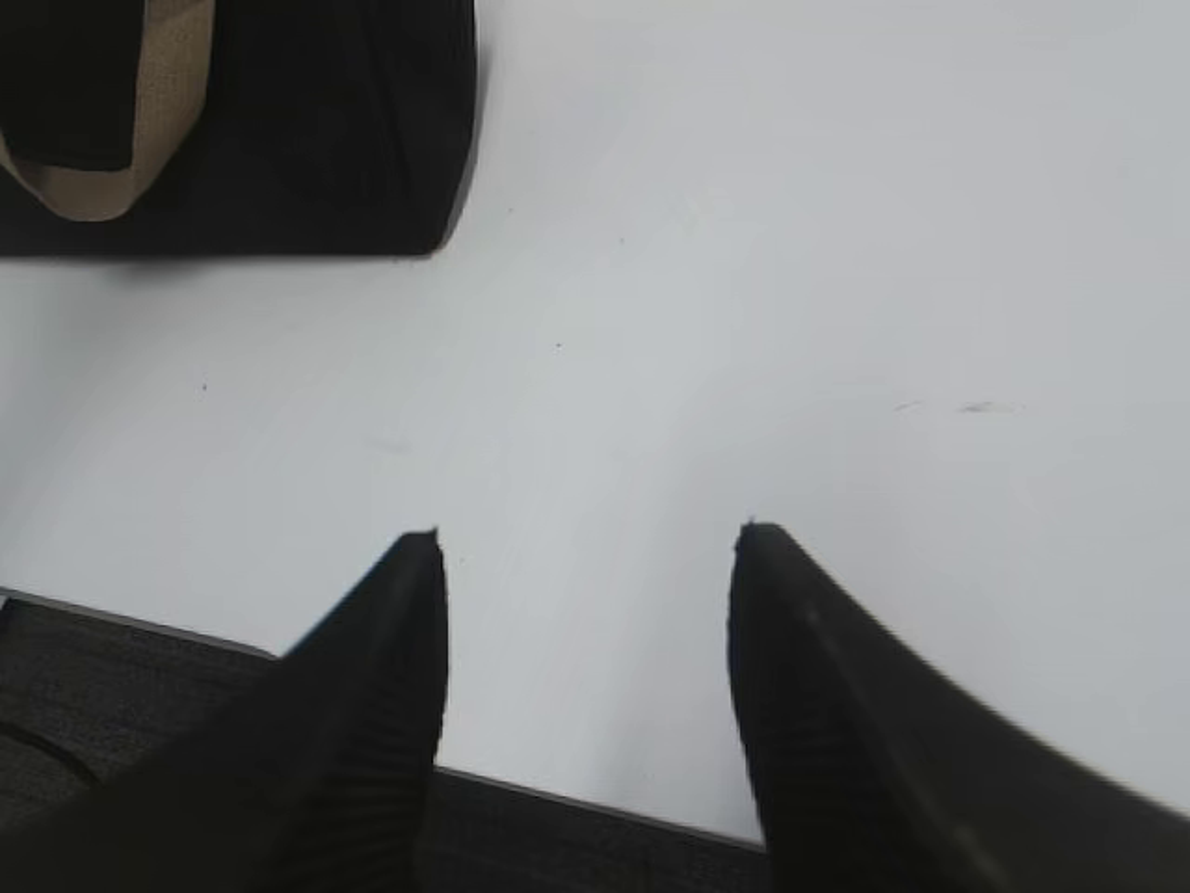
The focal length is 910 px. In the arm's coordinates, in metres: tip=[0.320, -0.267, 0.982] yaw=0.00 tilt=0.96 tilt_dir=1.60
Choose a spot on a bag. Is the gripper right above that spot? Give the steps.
Bag: at (300, 131)
Spot straight below the gripper: (615, 813)
Gap right in the picture ≈ -0.119 m
Gap up in the picture ≈ 0.250 m
Picture right, in the arm's axes = (cos(yaw), sin(yaw)) = (cos(0.00), sin(0.00)) = (1.000, 0.000)
Picture up, in the arm's axes = (-sin(yaw), cos(yaw)) = (0.000, 1.000)
Move = gap right × picture right + gap up × picture up = -0.119 × (1.000, 0.000) + 0.250 × (0.000, 1.000) = (-0.119, 0.250) m
Goal = tip + move = (0.320, -0.267) + (-0.119, 0.250) = (0.201, -0.017) m
Length of the move = √((-0.119)² + 0.250²) = 0.277 m
Lined up (within 0.02 m)? 0.277 ≥ 0.02, so no
